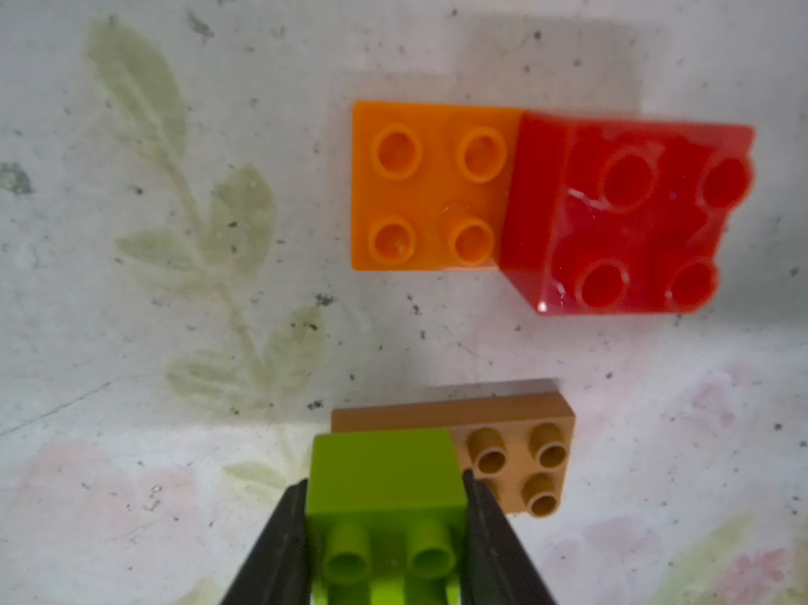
To grasp the orange brick at <429, 154>, the gripper must open about 31 millimetres.
The brown lego appears at a camera distance of 111 millimetres.
In camera coordinates, the orange brick at <429, 154> has a depth of 81 millimetres.
In this image, the depth of the green brick at <387, 490> is roughly 85 millimetres.
